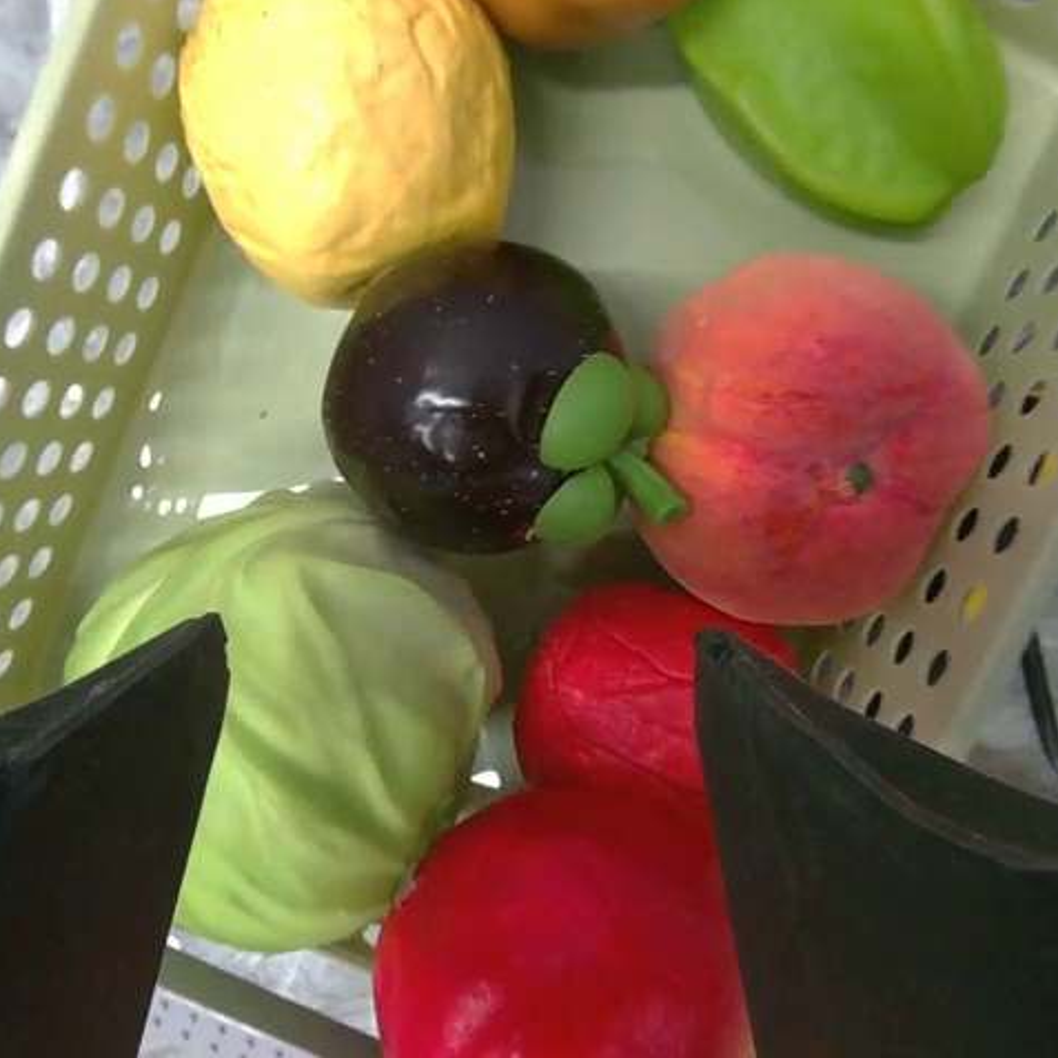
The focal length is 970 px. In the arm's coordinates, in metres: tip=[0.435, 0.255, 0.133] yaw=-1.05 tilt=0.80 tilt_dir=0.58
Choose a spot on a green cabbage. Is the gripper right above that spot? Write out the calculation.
Green cabbage: at (364, 657)
Going straight down, the gripper lands at: (483, 587)
Error right in the picture ~ -0.020 m
Error up in the picture ~ -0.009 m
Picture right, in the arm's axes = (cos(yaw), sin(yaw)) = (cos(-1.05), sin(-1.05)) = (0.498, -0.867)
Picture up, in the arm's axes = (-sin(yaw), cos(yaw)) = (0.867, 0.498)
Move = error right * picture right + error up * picture up = -0.020 * (0.498, -0.867) + (-0.009) * (0.867, 0.498) = (-0.018, 0.013) m
Goal = tip + move = (0.435, 0.255) + (-0.018, 0.013) = (0.417, 0.268) m
Length of the move = sqrt((-0.018)**2 + 0.013**2) = 0.022 m
Lined up (within 0.02 m)? 0.022 >= 0.02, so no
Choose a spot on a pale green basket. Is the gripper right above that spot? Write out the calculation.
Pale green basket: at (116, 404)
Going straight down, the gripper lands at: (483, 587)
Error right in the picture ~ -0.097 m
Error up in the picture ~ 0.042 m
Picture right, in the arm's axes = (cos(yaw), sin(yaw)) = (cos(-1.05), sin(-1.05)) = (0.498, -0.867)
Picture up, in the arm's axes = (-sin(yaw), cos(yaw)) = (0.867, 0.498)
Move = error right * picture right + error up * picture up = -0.097 * (0.498, -0.867) + 0.042 * (0.867, 0.498) = (-0.012, 0.105) m
Goal = tip + move = (0.435, 0.255) + (-0.012, 0.105) = (0.423, 0.360) m
Length of the move = sqrt((-0.012)**2 + 0.105**2) = 0.106 m
Lined up (within 0.02 m)? 0.106 >= 0.02, so no
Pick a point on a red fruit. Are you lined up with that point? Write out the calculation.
Red fruit: at (553, 948)
Going straight down, the gripper lands at: (483, 587)
Error right in the picture ~ 0.017 m
Error up in the picture ~ -0.053 m
Picture right, in the arm's axes = (cos(yaw), sin(yaw)) = (cos(-1.05), sin(-1.05)) = (0.498, -0.867)
Picture up, in the arm's axes = (-sin(yaw), cos(yaw)) = (0.867, 0.498)
Move = error right * picture right + error up * picture up = 0.017 * (0.498, -0.867) + (-0.053) * (0.867, 0.498) = (-0.037, -0.041) m
Goal = tip + move = (0.435, 0.255) + (-0.037, -0.041) = (0.398, 0.214) m
Length of the move = sqrt((-0.037)**2 + (-0.041)**2) = 0.055 m
Lined up (within 0.02 m)? 0.055 >= 0.02, so no
